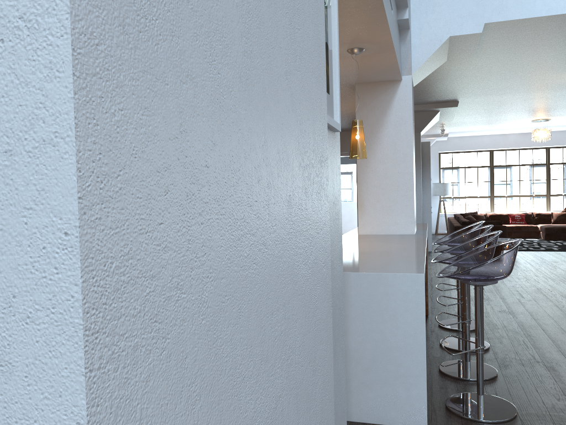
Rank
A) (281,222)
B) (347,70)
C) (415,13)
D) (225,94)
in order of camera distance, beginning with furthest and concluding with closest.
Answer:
(415,13) → (347,70) → (281,222) → (225,94)

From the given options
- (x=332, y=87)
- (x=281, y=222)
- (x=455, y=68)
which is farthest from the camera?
(x=455, y=68)

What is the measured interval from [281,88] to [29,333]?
39 cm

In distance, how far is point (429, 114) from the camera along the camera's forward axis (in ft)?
32.1

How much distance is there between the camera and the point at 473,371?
351cm

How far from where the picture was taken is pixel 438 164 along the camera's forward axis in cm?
1531

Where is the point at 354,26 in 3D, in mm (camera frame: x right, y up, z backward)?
(511, 1328, -3499)

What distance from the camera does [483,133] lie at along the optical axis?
14349 mm

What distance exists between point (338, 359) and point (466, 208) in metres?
15.2

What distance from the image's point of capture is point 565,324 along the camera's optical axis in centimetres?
472

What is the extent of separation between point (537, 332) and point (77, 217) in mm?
4988

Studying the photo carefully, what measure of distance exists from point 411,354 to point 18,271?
8.89 feet

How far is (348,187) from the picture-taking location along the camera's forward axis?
1269 inches

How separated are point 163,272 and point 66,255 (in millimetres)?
77

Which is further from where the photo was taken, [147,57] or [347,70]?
[347,70]

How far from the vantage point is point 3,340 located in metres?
0.25

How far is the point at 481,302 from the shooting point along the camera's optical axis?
290 centimetres

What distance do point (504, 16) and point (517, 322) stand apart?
3035mm

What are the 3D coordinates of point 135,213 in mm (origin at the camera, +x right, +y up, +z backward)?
(-83, -1, -274)

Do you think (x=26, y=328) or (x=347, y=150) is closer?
(x=26, y=328)

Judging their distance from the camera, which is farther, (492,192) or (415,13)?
(492,192)

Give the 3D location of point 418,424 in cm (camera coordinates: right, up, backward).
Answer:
(75, -117, -271)

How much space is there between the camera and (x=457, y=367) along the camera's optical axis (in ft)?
11.8
